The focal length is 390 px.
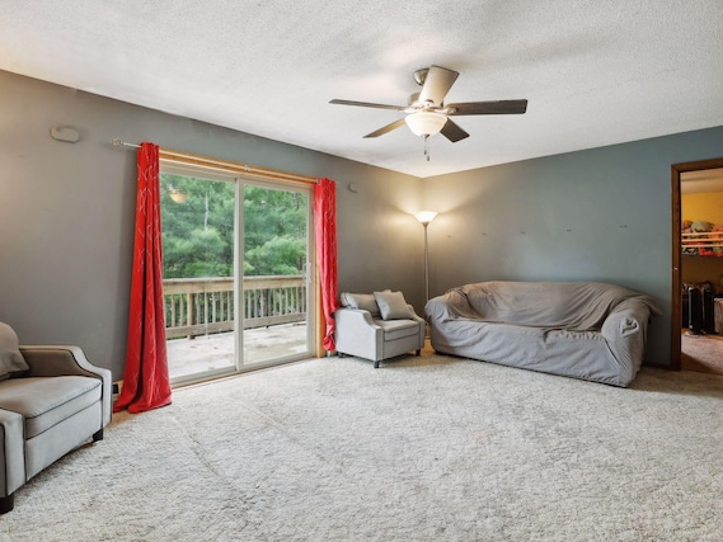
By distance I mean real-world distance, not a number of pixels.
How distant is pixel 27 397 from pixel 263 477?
4.24ft

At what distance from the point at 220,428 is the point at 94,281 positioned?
158 centimetres

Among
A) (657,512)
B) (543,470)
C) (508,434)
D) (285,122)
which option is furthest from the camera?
(285,122)

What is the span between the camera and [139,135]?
3.35m

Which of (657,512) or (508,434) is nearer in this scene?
(657,512)

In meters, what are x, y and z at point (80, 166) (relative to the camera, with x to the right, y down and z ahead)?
(-2.19, -0.81, 3.08)

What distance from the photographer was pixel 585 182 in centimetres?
460

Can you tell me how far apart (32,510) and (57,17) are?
2547 millimetres

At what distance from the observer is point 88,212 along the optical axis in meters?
3.11

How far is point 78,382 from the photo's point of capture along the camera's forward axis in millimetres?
2359

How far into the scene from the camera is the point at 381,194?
18.0ft

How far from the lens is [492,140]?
4240mm

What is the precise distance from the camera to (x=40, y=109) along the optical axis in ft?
9.56

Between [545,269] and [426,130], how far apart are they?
309cm

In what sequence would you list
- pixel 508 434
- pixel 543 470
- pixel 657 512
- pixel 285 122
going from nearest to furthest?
pixel 657 512 → pixel 543 470 → pixel 508 434 → pixel 285 122

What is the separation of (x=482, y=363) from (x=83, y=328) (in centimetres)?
378

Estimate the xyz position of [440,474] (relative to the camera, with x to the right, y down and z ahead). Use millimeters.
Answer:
(429, 1101, 2075)

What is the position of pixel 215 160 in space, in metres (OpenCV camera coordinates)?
(-1.41, -1.07, 3.77)

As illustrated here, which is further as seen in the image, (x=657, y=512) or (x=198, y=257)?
(x=198, y=257)

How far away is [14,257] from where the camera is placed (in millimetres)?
2820

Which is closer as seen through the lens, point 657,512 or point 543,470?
point 657,512

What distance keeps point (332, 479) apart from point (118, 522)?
98cm

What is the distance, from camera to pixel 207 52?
252 centimetres
